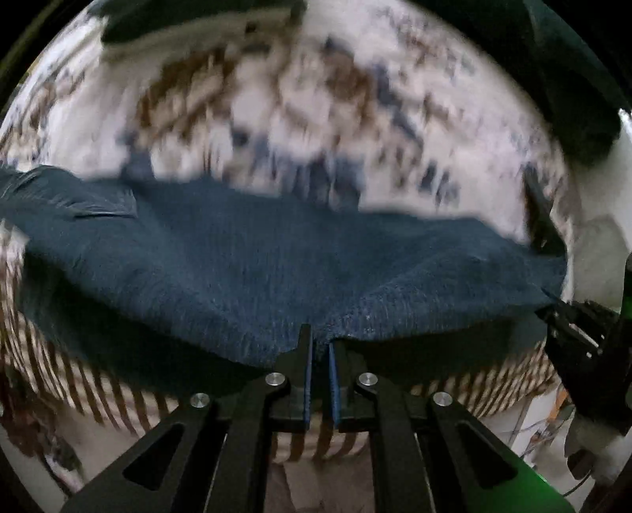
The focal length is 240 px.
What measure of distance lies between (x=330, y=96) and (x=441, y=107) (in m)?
0.173

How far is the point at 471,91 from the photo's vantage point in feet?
0.939

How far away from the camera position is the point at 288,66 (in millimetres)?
217

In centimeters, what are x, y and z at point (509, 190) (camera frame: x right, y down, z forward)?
(31.1, -12.3, 28.9)

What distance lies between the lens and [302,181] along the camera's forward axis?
0.220 meters

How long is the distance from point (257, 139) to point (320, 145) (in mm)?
64

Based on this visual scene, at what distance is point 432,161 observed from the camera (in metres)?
0.255

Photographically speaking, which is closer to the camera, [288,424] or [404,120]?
[288,424]

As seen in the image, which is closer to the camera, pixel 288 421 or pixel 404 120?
pixel 288 421

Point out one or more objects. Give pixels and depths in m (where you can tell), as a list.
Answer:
- pants (252, 268)
- white blanket (276, 98): 0.218 m

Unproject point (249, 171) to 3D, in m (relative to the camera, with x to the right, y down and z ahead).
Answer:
(-0.066, -0.092, 0.216)

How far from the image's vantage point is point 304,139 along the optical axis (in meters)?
0.222

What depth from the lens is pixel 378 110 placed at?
0.792ft

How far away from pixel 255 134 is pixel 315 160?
0.225 feet

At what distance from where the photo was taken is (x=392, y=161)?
0.795 ft

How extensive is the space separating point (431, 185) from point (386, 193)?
0.217 feet

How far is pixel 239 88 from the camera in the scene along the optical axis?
0.687ft

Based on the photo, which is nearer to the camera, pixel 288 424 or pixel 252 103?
pixel 288 424
